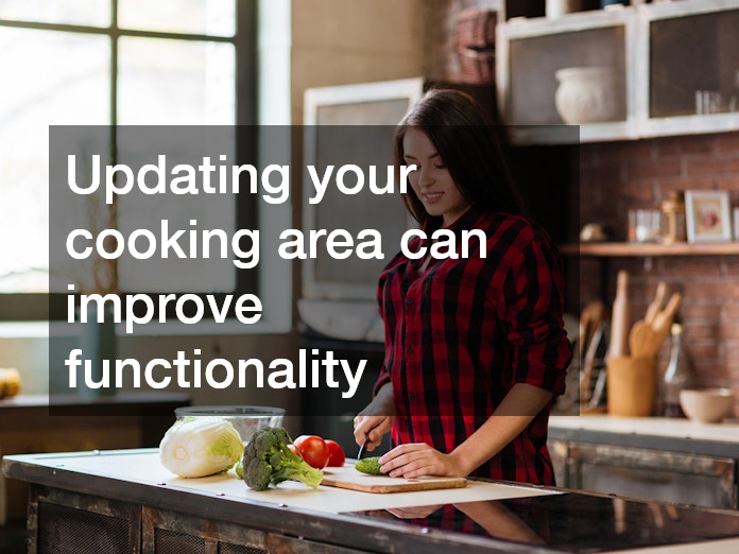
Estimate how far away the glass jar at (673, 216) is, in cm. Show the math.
Edge pixels: (672, 190), (674, 243)
Actual size ≈ 19.6 cm
Apparent size = √((674 − 672)² + (243 − 190)²) = 53 px
Focal length ≈ 1280 px
Distance = focal length × actual size / apparent size = 1280 × 19.6 / 53 = 473.4 cm
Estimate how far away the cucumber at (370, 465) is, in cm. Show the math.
Edge pixels: (354, 466), (381, 466)
Actual size ≈ 5.5 cm
Apparent size = 381 − 354 = 27 px
Distance = focal length × actual size / apparent size = 1280 × 5.5 / 27 = 260.7 cm
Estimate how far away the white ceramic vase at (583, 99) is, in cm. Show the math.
Edge pixels: (554, 96), (620, 96)
Actual size ≈ 24.7 cm
Apparent size = 620 − 554 = 66 px
Distance = focal length × actual size / apparent size = 1280 × 24.7 / 66 = 479.0 cm
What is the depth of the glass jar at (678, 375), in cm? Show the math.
Edge pixels: (682, 325), (666, 416)
Actual size ≈ 34.6 cm
Apparent size = √((682 − 666)² + (416 − 325)²) = 92 px
Distance = focal length × actual size / apparent size = 1280 × 34.6 / 92 = 481.4 cm
